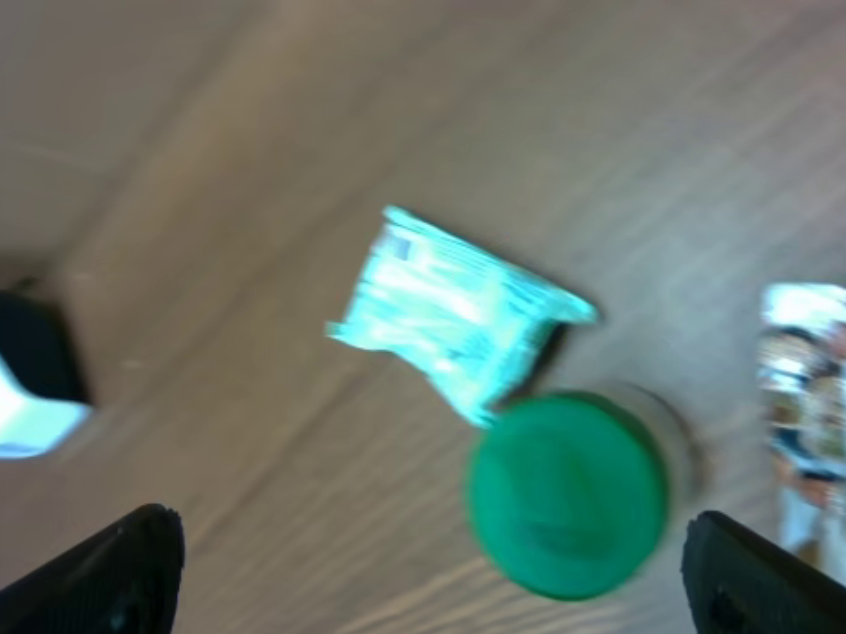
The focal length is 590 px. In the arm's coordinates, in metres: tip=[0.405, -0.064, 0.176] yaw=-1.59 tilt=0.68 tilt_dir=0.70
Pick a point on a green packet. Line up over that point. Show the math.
Green packet: at (448, 308)
Spot straight below the gripper: (598, 456)
Gap right in the picture ~ -0.085 m
Gap up in the picture ~ 0.054 m
Picture right, in the arm's axes = (cos(yaw), sin(yaw)) = (cos(-1.59), sin(-1.59)) = (-0.019, -1.000)
Picture up, in the arm's axes = (-sin(yaw), cos(yaw)) = (1.000, -0.019)
Move = gap right * picture right + gap up * picture up = -0.085 * (-0.019, -1.000) + 0.054 * (1.000, -0.019) = (0.056, 0.084) m
Target = tip + move = (0.405, -0.064) + (0.056, 0.084) = (0.461, 0.020) m
Length of the move = sqrt(0.056**2 + 0.084**2) = 0.101 m
Lined up before the move (within 0.02 m)? 0.101 >= 0.02, so no
